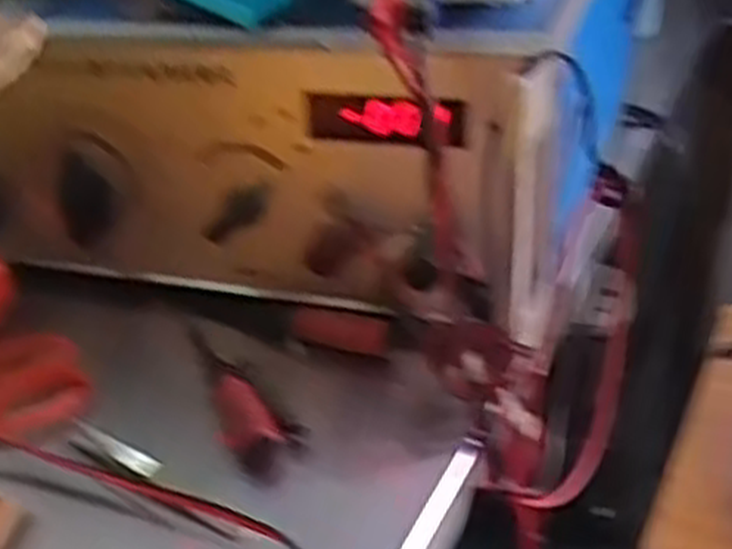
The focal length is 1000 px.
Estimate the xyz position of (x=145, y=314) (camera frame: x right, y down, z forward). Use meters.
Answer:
(-0.127, 0.023, 0.563)

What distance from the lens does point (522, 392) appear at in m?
0.474

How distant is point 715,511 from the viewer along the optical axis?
565mm

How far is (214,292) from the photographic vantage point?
55.7 cm

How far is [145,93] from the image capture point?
20.03 inches

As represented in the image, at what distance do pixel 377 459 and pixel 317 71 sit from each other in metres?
0.185

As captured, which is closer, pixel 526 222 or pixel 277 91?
pixel 526 222

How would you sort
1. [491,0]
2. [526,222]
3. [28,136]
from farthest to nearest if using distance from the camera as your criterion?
[28,136] > [491,0] > [526,222]

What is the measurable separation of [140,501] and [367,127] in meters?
0.206

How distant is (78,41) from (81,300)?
15.4 centimetres

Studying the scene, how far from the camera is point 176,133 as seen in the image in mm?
515

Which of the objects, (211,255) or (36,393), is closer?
(36,393)

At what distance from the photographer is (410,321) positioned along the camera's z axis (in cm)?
50.3

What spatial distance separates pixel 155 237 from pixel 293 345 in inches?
4.08

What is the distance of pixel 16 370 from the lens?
0.491 metres

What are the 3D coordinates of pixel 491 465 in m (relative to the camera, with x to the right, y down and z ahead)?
(0.056, 0.087, 0.454)

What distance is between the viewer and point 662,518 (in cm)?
55.2

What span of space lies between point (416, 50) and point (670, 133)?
384 mm

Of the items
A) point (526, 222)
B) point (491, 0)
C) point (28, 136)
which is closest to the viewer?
point (526, 222)

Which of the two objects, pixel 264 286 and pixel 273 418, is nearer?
pixel 273 418

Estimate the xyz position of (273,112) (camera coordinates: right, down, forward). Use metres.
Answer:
(-0.046, -0.080, 0.494)

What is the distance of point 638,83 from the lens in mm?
904

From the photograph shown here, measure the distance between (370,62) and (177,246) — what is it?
165mm
